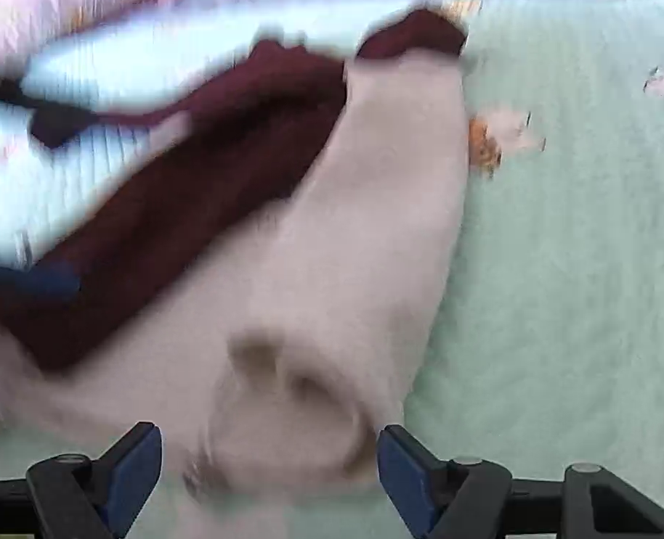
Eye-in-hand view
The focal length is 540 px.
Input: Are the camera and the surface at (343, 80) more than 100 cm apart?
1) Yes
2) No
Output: 2) No
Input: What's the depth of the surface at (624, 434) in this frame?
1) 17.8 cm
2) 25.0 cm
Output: 1) 17.8 cm
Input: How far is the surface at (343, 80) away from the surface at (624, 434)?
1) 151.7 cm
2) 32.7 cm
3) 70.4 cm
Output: 2) 32.7 cm
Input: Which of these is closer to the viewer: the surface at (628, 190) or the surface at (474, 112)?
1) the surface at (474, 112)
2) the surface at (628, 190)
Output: 2) the surface at (628, 190)
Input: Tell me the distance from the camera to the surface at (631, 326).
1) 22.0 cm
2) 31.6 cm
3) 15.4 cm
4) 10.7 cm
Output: 1) 22.0 cm
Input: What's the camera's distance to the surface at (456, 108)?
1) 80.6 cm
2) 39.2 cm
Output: 2) 39.2 cm
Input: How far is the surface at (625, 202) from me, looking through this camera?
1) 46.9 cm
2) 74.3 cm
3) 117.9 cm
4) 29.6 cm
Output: 4) 29.6 cm
